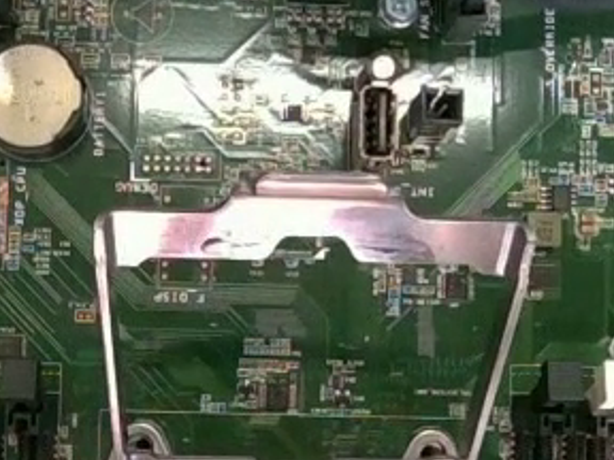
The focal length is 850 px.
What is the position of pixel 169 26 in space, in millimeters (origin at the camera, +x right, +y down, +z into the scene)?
(-27, -40, 170)

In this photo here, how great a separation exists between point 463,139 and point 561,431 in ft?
0.194

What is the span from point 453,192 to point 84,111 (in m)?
0.073

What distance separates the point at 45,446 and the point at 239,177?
63 mm

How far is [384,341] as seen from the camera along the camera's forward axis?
16.4 cm

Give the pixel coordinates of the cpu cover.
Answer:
(186, 231)

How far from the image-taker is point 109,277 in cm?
15.8

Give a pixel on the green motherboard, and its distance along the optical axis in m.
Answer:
(269,84), 0.170 m

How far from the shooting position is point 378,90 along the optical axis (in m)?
0.158

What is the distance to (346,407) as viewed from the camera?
161 millimetres

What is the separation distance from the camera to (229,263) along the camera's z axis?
0.538ft

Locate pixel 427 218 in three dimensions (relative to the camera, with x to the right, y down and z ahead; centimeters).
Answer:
(2.3, -0.2, 16.9)

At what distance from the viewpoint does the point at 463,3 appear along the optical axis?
0.534 feet

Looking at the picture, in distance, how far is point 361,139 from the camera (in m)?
0.158

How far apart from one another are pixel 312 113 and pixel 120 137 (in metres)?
0.038

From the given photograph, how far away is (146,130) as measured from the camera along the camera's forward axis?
166 mm
